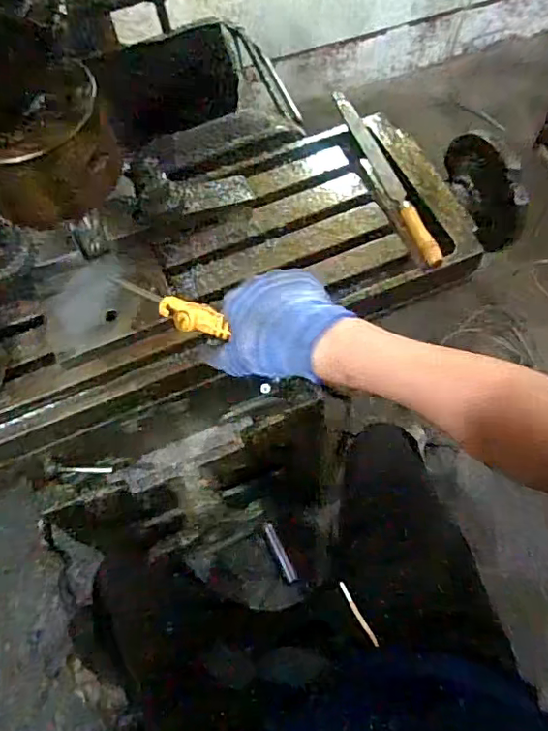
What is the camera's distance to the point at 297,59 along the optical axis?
1.86 metres

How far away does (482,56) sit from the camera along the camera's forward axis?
196.8 cm

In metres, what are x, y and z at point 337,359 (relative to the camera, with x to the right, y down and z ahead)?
(0.048, -0.005, 0.411)

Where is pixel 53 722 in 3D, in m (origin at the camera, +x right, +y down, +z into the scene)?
(-0.482, 0.780, 1.197)

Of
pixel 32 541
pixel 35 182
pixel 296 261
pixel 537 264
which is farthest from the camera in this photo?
pixel 537 264

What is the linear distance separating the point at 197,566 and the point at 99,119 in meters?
0.53

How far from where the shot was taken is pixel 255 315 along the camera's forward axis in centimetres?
43.4

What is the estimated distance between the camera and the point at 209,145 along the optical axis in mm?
648

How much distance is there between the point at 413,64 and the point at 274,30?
1.968ft

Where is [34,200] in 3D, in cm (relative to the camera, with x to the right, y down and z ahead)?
(-19.4, -13.4, 44.4)

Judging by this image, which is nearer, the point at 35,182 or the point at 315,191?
the point at 35,182

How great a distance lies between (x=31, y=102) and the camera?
15.75 inches

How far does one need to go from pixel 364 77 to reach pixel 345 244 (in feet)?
5.50

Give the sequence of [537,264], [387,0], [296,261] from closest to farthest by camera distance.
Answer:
[296,261] → [537,264] → [387,0]

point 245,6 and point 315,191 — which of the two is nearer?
point 315,191

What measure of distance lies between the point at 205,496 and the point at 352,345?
36.9cm

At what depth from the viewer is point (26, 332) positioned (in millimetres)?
565

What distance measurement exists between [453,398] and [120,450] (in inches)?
16.88

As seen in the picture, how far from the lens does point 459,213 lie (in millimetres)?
626

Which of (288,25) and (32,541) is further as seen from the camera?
(288,25)

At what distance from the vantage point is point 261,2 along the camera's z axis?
162.4 centimetres

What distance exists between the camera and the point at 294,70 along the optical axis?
1890 millimetres

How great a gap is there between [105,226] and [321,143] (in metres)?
0.29
